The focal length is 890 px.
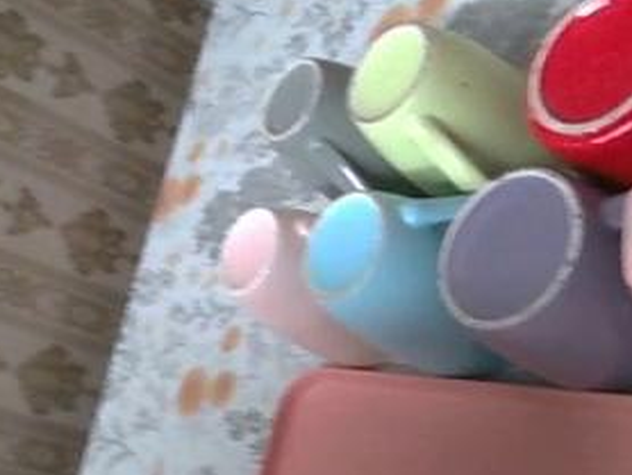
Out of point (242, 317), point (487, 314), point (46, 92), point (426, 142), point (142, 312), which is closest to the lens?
point (487, 314)

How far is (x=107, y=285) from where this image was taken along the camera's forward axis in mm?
884

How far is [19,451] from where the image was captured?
810mm

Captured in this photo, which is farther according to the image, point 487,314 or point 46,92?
point 46,92

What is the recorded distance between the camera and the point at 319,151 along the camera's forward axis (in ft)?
1.674

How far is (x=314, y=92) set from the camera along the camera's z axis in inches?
19.97

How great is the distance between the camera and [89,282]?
0.872 metres

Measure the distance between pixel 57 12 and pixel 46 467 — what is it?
43.5 cm

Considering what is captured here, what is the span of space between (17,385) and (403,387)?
0.457 m

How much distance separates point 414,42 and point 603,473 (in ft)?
0.742

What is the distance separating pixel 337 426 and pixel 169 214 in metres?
0.346

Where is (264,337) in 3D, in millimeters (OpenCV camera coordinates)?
(-37, 72, 635)

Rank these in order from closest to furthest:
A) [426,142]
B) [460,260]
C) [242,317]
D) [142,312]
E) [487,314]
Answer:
[487,314], [460,260], [426,142], [242,317], [142,312]

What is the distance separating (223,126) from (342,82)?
30.3 centimetres

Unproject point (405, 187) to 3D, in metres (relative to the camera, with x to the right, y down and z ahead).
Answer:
(0.051, -0.027, 0.514)

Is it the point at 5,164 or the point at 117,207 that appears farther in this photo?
the point at 117,207

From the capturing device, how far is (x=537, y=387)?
0.444 metres

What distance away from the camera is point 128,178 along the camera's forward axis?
91.0 centimetres

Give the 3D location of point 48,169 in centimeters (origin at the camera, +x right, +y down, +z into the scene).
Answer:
(-25.4, -6.3, 85.7)

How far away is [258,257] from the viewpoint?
488 millimetres

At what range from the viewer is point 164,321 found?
749mm

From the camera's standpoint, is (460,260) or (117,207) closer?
(460,260)

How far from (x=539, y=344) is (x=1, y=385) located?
1.937 ft
